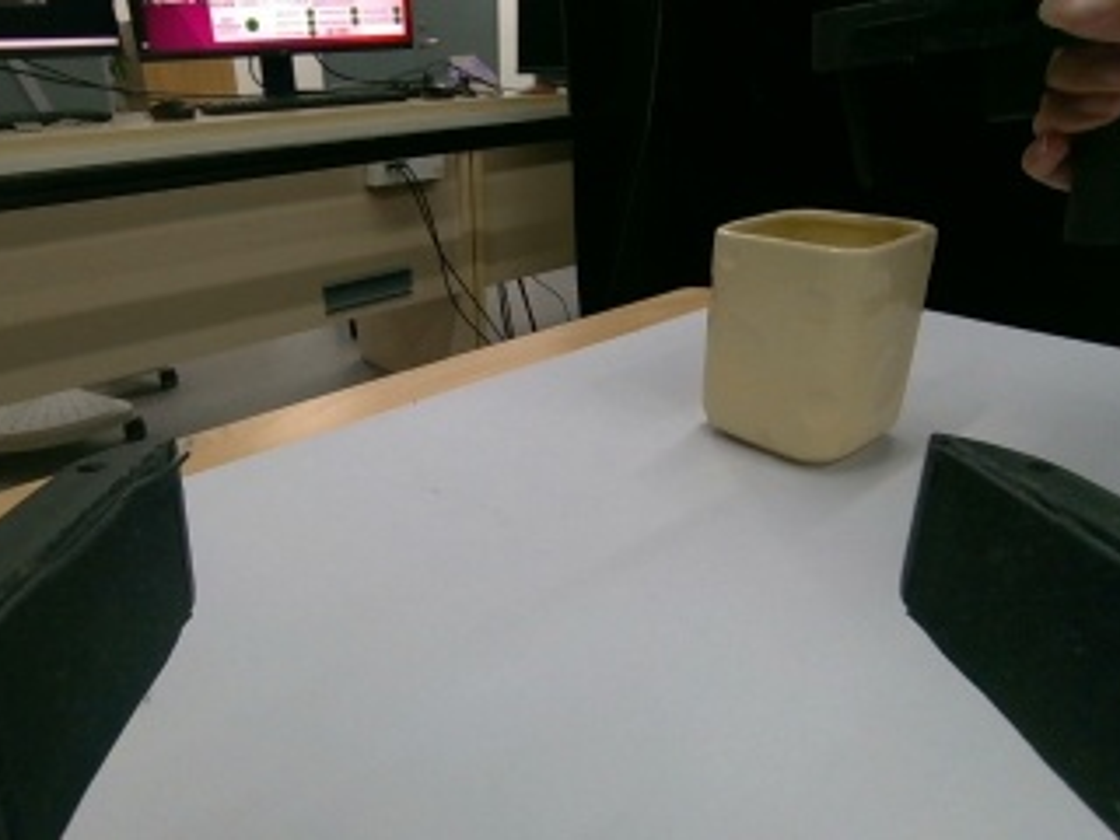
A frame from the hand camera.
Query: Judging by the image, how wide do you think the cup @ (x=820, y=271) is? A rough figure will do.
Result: ~0.10 metres
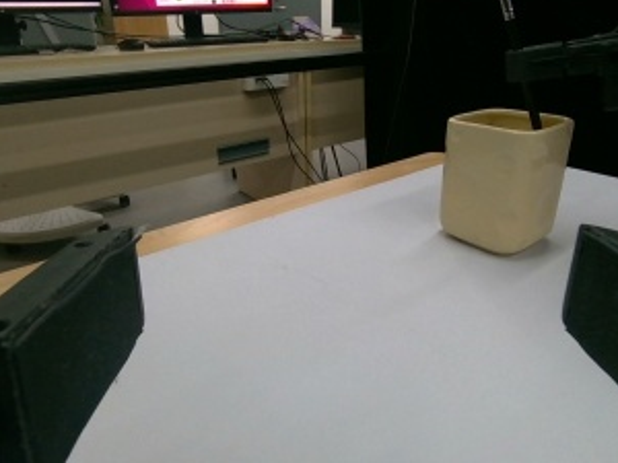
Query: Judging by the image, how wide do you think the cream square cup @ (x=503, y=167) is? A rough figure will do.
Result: ~0.10 metres
